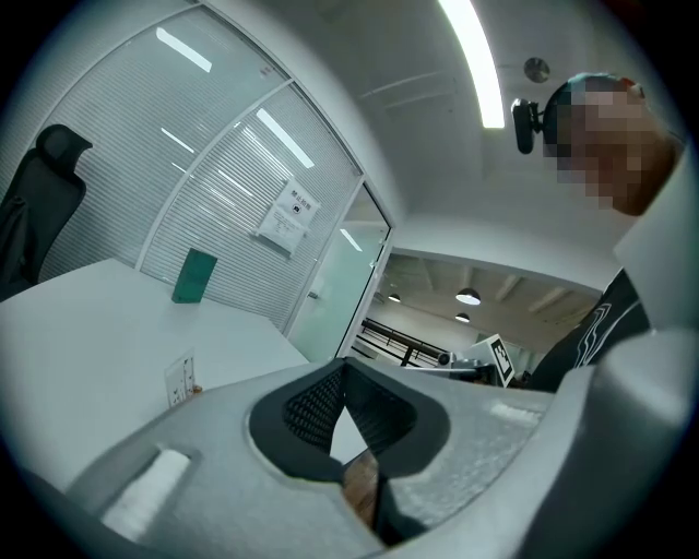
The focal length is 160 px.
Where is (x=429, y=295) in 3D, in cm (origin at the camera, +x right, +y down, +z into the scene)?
(313.9, 68.1, 592.4)

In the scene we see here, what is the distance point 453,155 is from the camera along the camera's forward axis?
5.914 feet

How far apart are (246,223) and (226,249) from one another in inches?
8.22

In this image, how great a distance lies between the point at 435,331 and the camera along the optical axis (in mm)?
5480

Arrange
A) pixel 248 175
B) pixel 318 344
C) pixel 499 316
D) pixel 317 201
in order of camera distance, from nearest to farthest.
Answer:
1. pixel 248 175
2. pixel 317 201
3. pixel 318 344
4. pixel 499 316

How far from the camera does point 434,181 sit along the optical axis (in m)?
2.334

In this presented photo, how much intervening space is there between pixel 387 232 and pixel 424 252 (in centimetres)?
60.7

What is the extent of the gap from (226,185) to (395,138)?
2.286m

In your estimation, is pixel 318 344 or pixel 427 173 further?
pixel 427 173

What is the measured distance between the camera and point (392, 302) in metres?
6.739

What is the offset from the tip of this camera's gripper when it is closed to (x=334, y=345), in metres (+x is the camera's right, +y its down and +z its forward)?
(-0.172, 0.801, 1.868)

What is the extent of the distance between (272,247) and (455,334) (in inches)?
249.74

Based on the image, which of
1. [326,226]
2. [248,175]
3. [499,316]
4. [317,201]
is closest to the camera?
[248,175]

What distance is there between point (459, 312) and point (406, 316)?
1991 millimetres

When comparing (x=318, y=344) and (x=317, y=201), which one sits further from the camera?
(x=318, y=344)

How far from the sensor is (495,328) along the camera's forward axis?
4632 millimetres

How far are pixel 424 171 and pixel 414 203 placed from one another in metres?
0.549

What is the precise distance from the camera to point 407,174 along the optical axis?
236.0 centimetres

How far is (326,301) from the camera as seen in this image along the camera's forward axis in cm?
173.0

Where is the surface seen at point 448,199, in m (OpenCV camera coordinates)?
(1.593, -1.246, 2.239)

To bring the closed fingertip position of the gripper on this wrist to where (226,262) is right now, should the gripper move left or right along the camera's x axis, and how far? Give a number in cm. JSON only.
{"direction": "left", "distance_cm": 76.5}

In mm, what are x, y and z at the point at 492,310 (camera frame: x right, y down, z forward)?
(5338, 1226, 4914)

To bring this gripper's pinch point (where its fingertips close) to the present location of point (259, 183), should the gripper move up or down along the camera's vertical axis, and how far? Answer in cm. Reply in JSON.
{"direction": "up", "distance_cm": 67.7}

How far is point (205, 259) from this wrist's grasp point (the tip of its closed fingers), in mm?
892

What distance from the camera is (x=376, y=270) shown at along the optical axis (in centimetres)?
219.3

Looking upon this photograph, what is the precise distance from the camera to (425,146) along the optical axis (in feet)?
6.197

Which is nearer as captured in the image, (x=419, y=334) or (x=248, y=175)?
(x=248, y=175)
